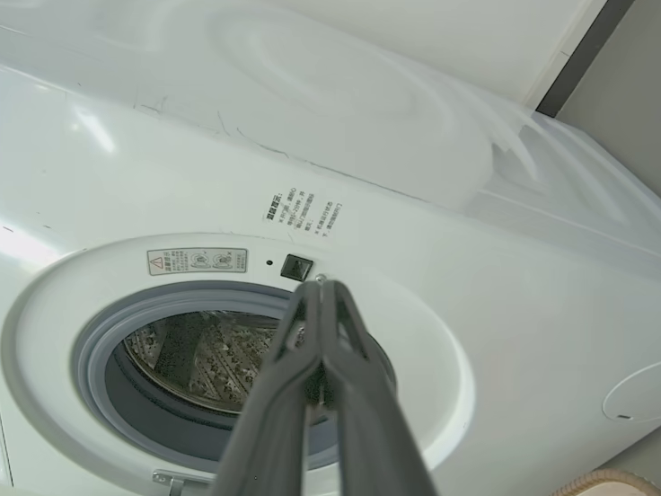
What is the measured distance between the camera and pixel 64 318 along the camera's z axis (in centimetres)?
39.2

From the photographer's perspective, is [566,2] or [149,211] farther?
[566,2]

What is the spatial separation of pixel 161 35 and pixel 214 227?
18.4 centimetres

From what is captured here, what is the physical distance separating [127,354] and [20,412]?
0.413ft

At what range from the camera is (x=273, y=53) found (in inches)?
18.04

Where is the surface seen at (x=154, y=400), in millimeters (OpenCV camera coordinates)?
(-233, 201, 569)

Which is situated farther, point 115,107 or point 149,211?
point 149,211

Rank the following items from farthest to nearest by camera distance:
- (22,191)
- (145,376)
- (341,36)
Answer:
(341,36) > (145,376) > (22,191)

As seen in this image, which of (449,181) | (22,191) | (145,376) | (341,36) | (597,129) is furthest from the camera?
(597,129)

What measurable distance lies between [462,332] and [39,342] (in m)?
0.393

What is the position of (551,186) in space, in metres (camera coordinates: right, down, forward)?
(0.223, -0.063, 0.460)

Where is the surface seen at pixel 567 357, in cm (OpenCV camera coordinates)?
(21.6, 10.0, 40.8)

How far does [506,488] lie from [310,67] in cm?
56.9

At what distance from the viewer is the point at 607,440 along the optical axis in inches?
19.88

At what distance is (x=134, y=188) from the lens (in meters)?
0.294

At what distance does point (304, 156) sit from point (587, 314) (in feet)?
0.899

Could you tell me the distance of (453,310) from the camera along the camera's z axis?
367 mm

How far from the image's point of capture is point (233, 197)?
0.983 feet

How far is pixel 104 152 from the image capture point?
279mm

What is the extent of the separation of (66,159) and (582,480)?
526mm

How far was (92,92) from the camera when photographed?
260 mm

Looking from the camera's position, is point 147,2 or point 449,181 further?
point 147,2

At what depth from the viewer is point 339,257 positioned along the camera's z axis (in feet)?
1.087
